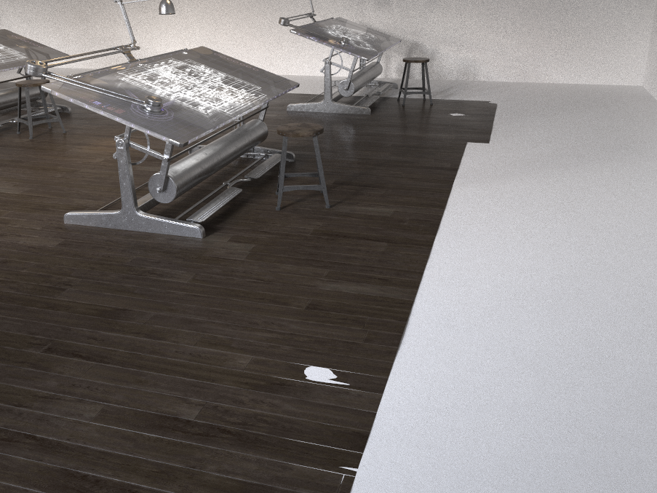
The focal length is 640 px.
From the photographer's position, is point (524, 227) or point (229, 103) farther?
point (229, 103)

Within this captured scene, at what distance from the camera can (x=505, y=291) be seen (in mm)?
3219

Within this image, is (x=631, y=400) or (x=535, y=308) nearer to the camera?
(x=631, y=400)

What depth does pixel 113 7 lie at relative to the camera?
404 inches

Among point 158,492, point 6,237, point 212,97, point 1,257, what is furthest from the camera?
point 212,97

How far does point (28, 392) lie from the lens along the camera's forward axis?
2.49m

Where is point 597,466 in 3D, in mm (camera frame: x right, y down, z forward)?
(863, 703, 2111)

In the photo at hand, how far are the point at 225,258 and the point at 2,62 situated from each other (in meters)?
4.42

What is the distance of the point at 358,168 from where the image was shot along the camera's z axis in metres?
5.19

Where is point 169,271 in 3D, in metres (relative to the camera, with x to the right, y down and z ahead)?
(-0.85, 0.14, 3.45)

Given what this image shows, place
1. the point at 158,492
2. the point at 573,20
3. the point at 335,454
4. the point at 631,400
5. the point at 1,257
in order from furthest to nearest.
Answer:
the point at 573,20 → the point at 1,257 → the point at 631,400 → the point at 335,454 → the point at 158,492

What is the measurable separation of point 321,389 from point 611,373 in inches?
45.2

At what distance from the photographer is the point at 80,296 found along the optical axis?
320cm

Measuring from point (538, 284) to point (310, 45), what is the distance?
7.25 metres

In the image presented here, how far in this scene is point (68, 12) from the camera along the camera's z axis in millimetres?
10518

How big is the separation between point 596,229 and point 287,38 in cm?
689

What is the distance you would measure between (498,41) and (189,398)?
7859mm

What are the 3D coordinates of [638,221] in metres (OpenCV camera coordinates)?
(1.95, -0.16, 4.08)

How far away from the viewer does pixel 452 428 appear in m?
2.28

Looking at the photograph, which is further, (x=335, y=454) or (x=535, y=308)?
(x=535, y=308)

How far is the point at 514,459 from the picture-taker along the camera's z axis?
84.4 inches

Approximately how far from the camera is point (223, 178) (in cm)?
499

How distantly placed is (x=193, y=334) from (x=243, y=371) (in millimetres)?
373
